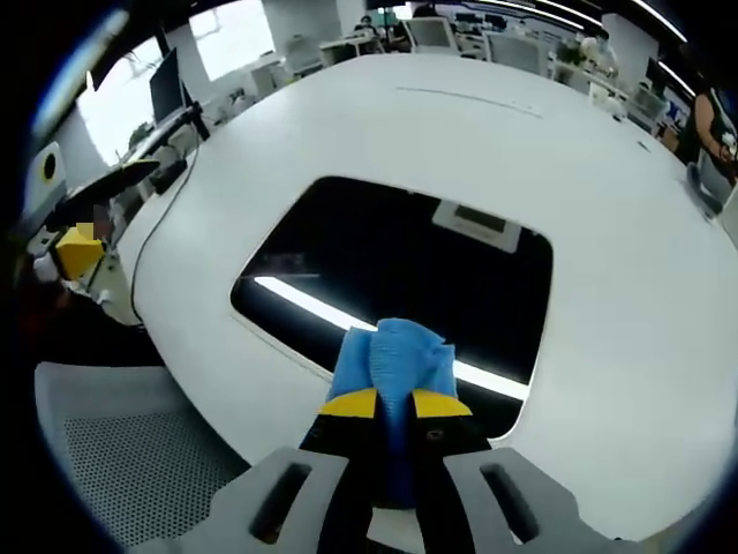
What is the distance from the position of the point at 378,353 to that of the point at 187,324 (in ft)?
0.62

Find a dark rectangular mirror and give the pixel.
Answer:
(399, 271)

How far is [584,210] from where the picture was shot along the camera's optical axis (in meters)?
0.18

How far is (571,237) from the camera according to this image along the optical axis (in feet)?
0.55

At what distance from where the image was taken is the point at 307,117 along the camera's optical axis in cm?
35.1

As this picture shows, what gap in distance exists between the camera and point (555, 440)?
0.10m

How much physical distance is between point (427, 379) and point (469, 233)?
0.11 m

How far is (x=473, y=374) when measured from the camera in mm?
127

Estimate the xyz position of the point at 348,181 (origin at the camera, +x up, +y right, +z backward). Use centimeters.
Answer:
(9.7, -3.4, -22.0)

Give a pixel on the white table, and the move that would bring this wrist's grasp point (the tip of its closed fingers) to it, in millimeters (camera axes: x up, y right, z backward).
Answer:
[461,150], offset (206, 77, -111)

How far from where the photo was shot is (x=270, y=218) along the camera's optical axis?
0.713ft

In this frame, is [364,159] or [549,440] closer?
[549,440]

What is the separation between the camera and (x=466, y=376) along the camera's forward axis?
4.99 inches

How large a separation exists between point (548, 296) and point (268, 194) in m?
0.28

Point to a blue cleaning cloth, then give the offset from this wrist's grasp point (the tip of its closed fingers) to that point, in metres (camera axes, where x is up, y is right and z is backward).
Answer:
(392, 352), offset (0.022, -0.007, 0.016)

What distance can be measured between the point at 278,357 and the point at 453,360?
0.11 metres

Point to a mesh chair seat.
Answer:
(127,451)

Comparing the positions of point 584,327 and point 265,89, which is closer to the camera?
point 584,327

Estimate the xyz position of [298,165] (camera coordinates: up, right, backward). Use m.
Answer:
(0.142, -0.105, -0.259)

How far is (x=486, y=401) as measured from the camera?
0.388 ft

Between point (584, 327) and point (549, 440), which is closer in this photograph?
point (549, 440)
